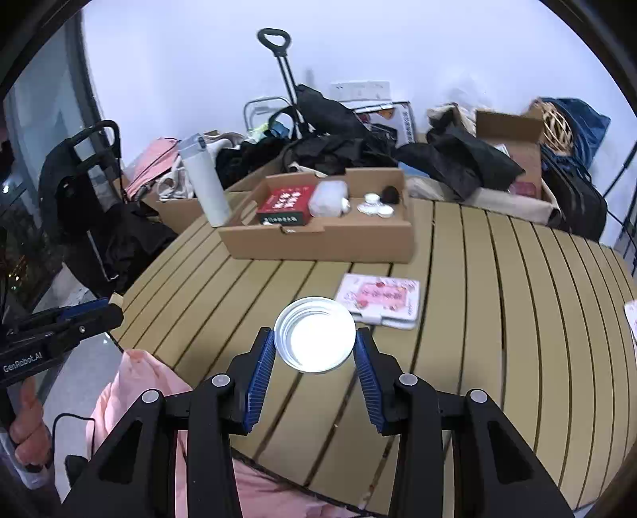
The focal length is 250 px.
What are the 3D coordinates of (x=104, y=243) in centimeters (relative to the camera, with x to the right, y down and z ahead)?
(-81.4, -10.3, 68.9)

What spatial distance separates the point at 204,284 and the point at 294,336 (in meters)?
0.341

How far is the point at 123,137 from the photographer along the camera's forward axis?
106.2 cm

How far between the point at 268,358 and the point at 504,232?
464mm

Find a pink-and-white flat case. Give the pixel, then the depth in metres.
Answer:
(380, 299), 0.289 metres

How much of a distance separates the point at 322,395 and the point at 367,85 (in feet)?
3.378

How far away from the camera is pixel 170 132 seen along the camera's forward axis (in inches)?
50.23

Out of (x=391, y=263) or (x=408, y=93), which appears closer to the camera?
(x=391, y=263)

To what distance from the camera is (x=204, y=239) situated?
52.2 cm

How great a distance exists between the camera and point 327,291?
13.37 inches

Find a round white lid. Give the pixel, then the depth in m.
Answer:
(315,340), 0.117 m

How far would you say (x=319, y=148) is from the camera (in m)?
0.650

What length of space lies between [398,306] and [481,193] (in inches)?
14.28

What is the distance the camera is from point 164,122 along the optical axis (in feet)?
4.019

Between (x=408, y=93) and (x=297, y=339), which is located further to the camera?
(x=408, y=93)

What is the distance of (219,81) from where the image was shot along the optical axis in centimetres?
93.8

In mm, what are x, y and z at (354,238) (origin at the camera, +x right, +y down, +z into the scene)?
(56, -45, 337)

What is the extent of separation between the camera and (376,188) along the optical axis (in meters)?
0.479

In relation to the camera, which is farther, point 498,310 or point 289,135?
point 289,135
